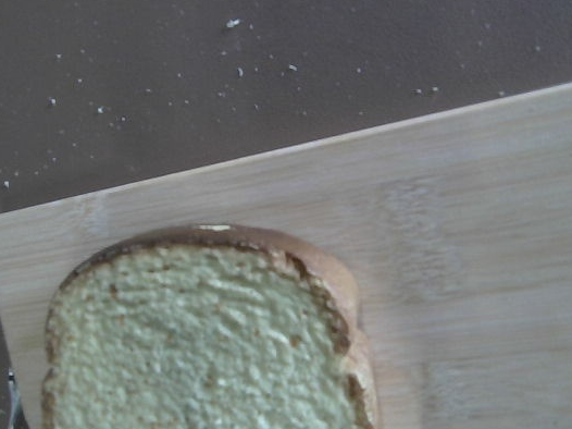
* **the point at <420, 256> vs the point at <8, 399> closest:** the point at <420, 256>
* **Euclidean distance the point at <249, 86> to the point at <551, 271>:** 4.4 inches
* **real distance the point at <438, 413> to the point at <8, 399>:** 7.2 inches
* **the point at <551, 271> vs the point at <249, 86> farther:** the point at <249, 86>
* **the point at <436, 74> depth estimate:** 6.4 inches
